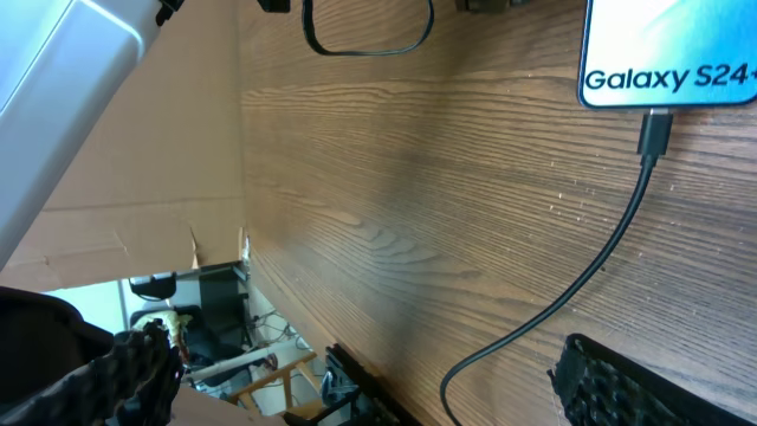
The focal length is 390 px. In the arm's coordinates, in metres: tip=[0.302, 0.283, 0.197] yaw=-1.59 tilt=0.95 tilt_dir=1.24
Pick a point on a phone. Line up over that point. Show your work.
Phone: pixel (668, 51)
Where the gripper would land: (665, 235)
Gap right in the image ≈ 0.000 m
Gap up in the image ≈ 0.094 m
Image right, in the arm's axes = (cos(yaw), sin(yaw)) = (cos(-1.59), sin(-1.59)) = (-0.019, -1.000)
Image up, in the arm's axes = (-sin(yaw), cos(yaw)) = (1.000, -0.019)
Move = gap right × image right + gap up × image up = 0.000 × (-0.019, -1.000) + 0.094 × (1.000, -0.019) = (0.094, -0.002) m
Goal = tip + move = (0.302, 0.283) + (0.094, -0.002) = (0.396, 0.281) m
Distance to move = √(0.094² + (-0.002)²) = 0.094 m
Lined up before moving (within 0.02 m)? 0.094 ≥ 0.02, so no
